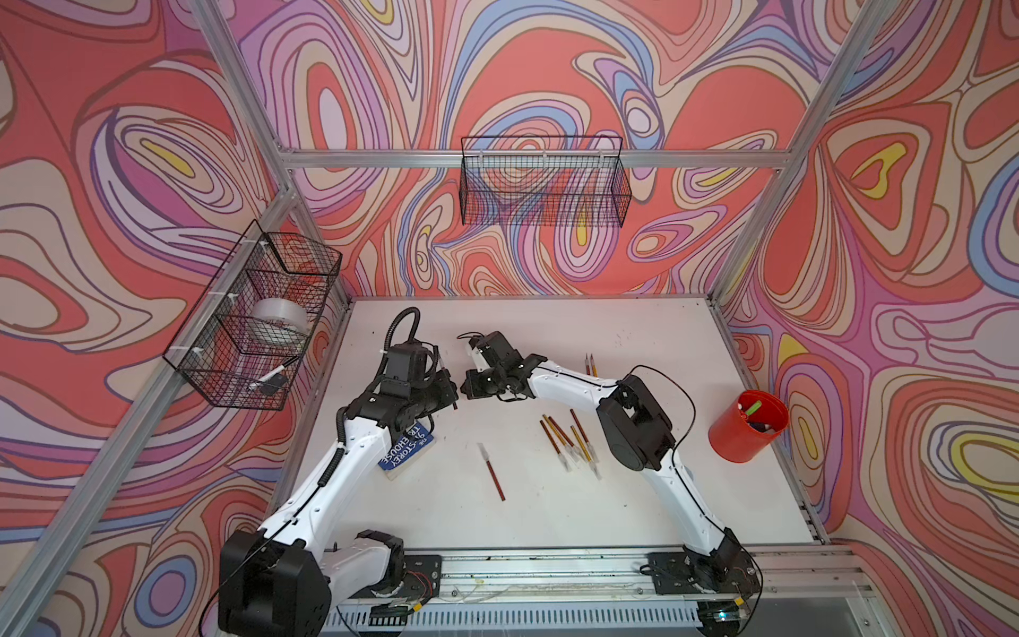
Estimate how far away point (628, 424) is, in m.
0.590
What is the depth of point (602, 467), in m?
0.890
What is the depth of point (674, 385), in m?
0.622
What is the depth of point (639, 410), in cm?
64.4
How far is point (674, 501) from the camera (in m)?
0.623
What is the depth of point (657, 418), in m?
0.622
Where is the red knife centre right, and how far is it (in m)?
(594, 456), 0.900 m
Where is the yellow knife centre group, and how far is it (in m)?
(544, 416), 0.962 m
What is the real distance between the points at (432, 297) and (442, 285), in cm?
5.8
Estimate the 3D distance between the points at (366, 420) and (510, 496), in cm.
43.0
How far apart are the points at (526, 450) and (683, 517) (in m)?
0.374
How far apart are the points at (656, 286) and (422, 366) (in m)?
0.889
